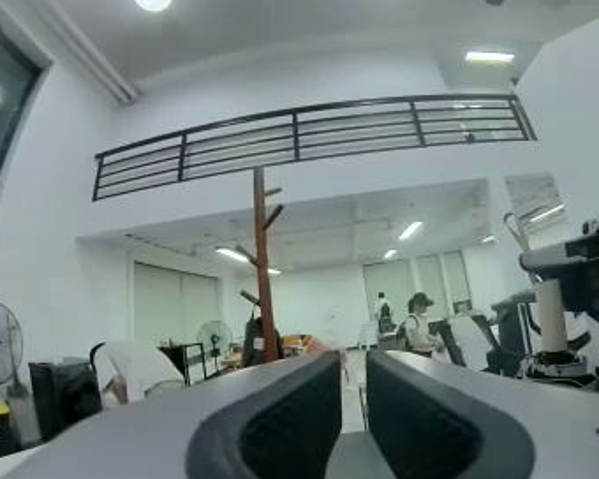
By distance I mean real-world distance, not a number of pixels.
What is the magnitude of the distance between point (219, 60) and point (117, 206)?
2546 mm

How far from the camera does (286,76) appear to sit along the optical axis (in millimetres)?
3518

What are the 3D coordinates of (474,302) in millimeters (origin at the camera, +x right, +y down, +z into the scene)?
(4932, 1899, 6493)

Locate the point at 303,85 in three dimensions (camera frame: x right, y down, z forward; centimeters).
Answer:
(-0.3, -216.9, 343.3)

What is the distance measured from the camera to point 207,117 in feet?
11.801

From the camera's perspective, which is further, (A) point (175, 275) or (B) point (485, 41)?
(A) point (175, 275)

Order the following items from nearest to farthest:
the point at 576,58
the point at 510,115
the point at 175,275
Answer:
the point at 576,58, the point at 510,115, the point at 175,275

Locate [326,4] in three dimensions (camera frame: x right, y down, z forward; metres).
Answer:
(0.236, -3.322, 2.974)

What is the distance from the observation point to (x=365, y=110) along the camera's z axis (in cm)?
307.7

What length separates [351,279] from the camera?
7842mm

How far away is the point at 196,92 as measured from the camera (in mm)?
3757

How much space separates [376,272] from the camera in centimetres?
761.4

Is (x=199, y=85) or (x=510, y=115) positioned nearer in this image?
(x=510, y=115)

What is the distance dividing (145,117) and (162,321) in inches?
148.73

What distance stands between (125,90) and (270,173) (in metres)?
3.202

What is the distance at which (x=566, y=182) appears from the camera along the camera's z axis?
2069 millimetres

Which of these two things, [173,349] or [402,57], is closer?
[402,57]

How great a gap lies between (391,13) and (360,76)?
1178mm

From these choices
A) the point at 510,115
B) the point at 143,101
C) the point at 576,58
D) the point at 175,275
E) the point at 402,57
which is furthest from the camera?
the point at 175,275

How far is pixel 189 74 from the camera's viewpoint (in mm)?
3770

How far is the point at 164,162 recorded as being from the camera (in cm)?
344.9

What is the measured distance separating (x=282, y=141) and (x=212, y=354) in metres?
5.097

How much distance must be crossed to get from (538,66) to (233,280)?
27.941 feet
